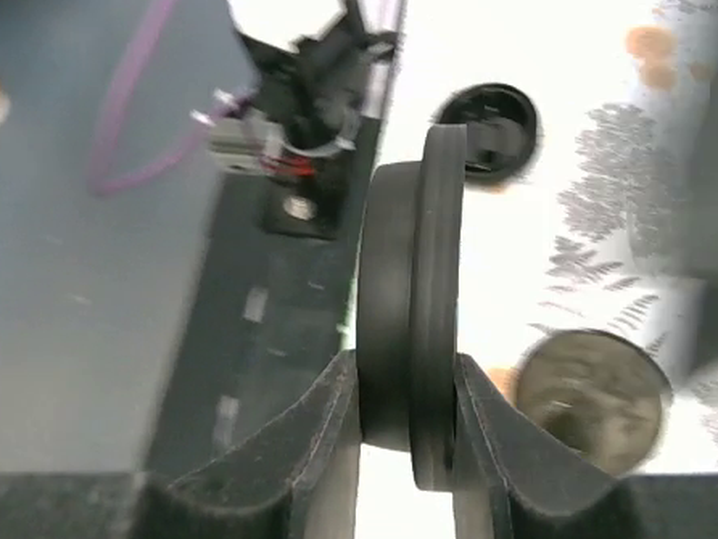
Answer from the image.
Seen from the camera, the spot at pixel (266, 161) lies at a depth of 55.4 centimetres.
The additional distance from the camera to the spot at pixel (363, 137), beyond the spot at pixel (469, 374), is 44.1 centimetres.
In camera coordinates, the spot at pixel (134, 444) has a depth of 46.7 centimetres.
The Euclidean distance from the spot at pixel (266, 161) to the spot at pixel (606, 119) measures 29.7 centimetres.
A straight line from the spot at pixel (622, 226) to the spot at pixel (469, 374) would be 41.6 centimetres long.
